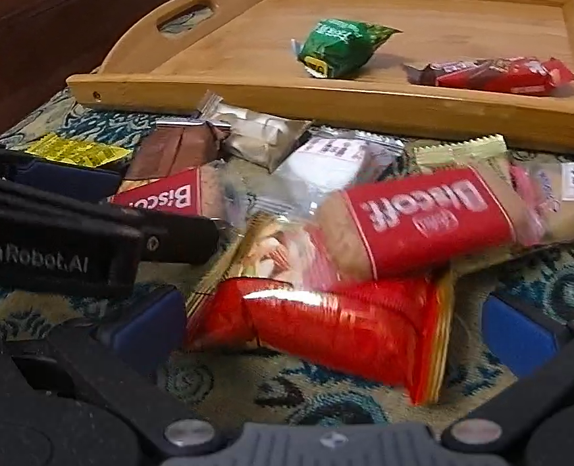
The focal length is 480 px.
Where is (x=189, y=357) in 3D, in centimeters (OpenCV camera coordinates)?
(-3.4, 4.4, 16.7)

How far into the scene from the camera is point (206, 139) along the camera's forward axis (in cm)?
23.6

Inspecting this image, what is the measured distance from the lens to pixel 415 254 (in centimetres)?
13.6

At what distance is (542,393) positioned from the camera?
0.065 m

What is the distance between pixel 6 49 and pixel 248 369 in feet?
1.312

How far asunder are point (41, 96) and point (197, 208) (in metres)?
0.351

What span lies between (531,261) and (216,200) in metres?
0.123

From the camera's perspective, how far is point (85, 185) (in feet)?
0.675

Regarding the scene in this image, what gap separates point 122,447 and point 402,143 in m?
0.205

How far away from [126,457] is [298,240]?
0.341ft

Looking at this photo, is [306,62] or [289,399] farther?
[306,62]

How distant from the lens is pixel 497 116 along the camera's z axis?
20.5 centimetres

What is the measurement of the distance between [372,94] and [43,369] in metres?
0.192

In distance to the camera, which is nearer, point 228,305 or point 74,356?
point 74,356

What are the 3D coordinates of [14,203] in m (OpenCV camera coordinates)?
(-0.074, -0.006, 0.119)

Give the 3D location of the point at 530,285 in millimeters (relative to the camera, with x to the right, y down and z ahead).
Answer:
(86, 21, 159)

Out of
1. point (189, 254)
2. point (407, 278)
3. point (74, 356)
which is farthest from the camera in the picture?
point (189, 254)

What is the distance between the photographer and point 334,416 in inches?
5.61

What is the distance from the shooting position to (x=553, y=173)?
168mm

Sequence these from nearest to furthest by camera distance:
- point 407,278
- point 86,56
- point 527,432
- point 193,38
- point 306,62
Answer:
point 527,432 < point 407,278 < point 306,62 < point 193,38 < point 86,56

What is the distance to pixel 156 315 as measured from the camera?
0.112 metres

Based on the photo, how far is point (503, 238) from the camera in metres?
0.138

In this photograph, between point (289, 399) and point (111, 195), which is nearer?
point (289, 399)
